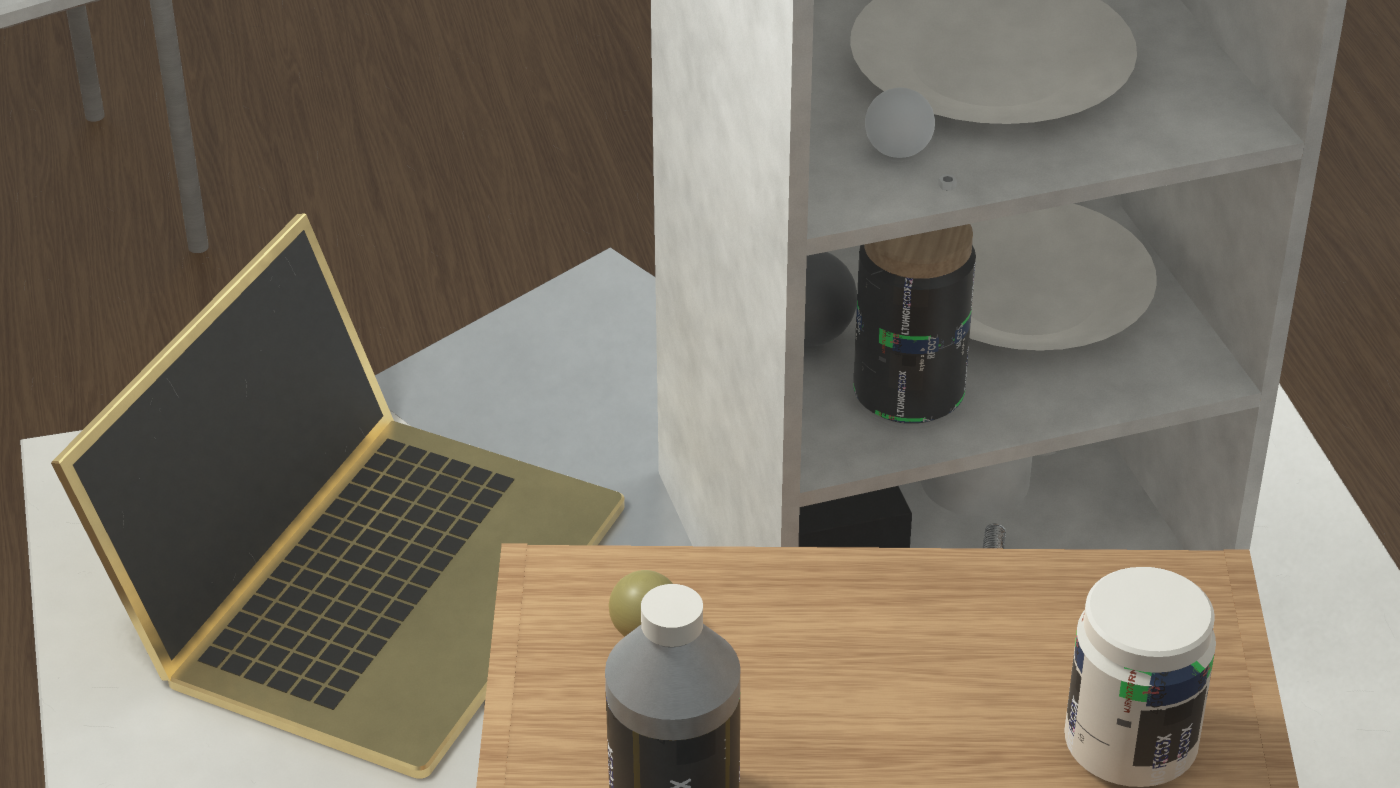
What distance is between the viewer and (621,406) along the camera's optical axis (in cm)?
210.6

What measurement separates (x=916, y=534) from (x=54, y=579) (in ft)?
2.080

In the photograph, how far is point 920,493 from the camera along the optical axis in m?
2.008

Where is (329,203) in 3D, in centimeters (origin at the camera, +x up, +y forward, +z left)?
(26.9, 377.3, 52.3)

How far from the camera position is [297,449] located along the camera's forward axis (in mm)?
1977

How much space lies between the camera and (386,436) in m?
2.060

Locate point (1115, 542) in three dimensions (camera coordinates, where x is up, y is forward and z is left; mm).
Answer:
(-109, 1966, -306)

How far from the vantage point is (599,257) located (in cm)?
225.6

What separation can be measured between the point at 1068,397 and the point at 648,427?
16.51 inches

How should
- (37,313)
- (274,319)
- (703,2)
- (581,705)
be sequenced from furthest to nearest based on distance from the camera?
(37,313), (274,319), (703,2), (581,705)

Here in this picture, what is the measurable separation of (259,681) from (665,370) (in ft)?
1.206

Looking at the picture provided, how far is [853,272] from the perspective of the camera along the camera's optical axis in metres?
1.886

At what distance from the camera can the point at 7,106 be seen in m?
3.963

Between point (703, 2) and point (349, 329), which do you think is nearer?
point (703, 2)

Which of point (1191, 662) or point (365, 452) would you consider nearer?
point (1191, 662)

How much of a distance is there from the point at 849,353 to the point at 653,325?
395 millimetres

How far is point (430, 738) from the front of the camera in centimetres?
181.8
